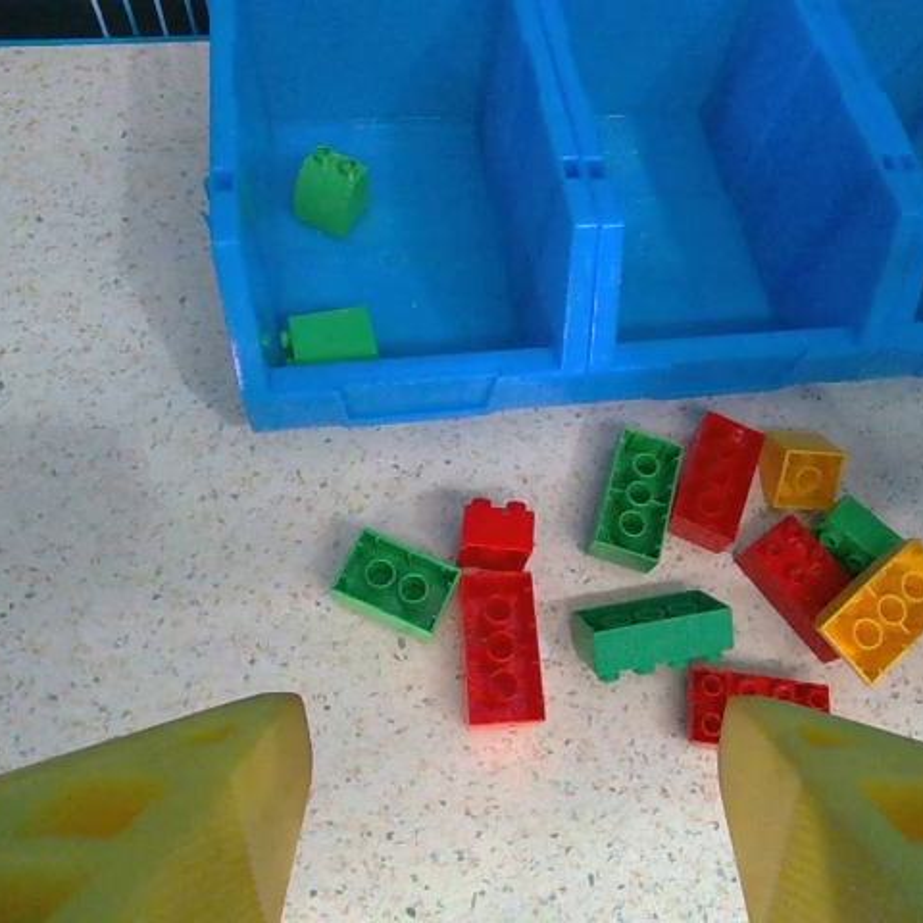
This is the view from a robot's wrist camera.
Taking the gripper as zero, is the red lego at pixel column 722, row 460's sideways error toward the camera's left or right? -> right
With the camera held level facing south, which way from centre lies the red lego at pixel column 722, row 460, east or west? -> west
